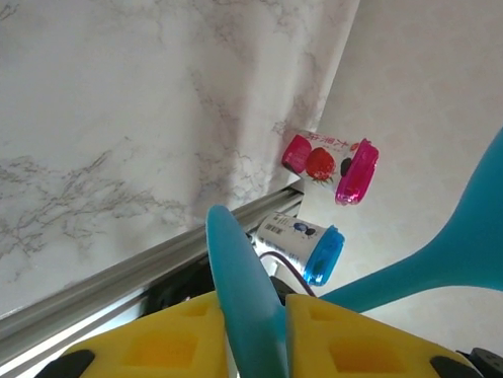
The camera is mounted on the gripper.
Given the gripper's current pointing direction, how far ahead of the fingertips is the pink cup at x=334, y=163?
About 40 cm
what sideways move puts the gripper in line with the pink cup at x=334, y=163?
Right 9 cm
